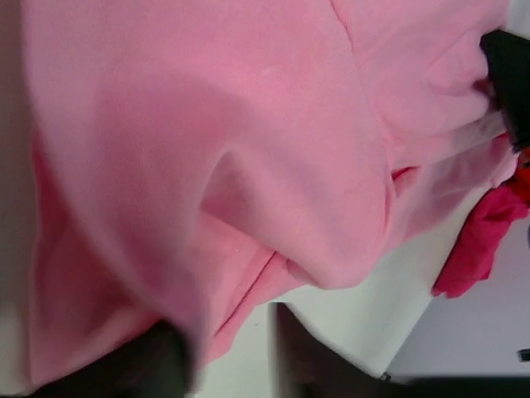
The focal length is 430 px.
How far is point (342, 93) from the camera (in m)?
0.164
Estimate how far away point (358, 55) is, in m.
0.164
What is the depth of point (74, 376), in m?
0.082
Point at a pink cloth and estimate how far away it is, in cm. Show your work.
Position in the image: (468, 266)
Edge pixels: (447, 296), (512, 192)
Apparent span = √((512 − 447)² + (296 − 192)²) = 123 px
Actual span ≈ 18.2 cm
Depth = focal length × actual span ÷ apparent span = 430 × 18.2 ÷ 123 = 63.6 cm
